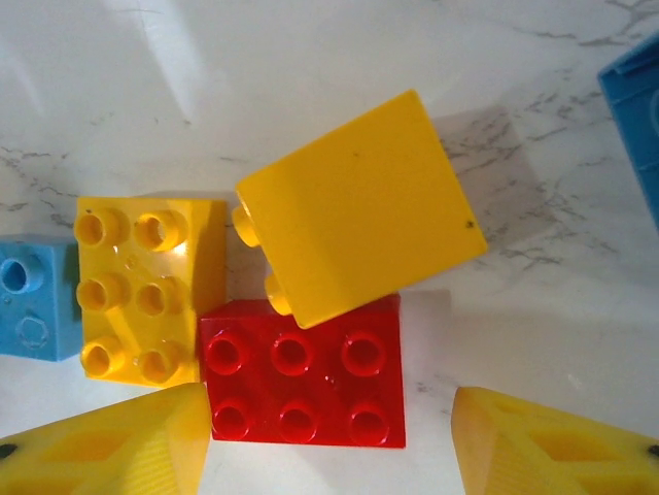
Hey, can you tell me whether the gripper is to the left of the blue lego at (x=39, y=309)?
No

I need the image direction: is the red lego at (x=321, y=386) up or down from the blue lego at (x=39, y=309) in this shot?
Down

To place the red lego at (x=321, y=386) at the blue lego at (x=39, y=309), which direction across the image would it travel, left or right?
Left

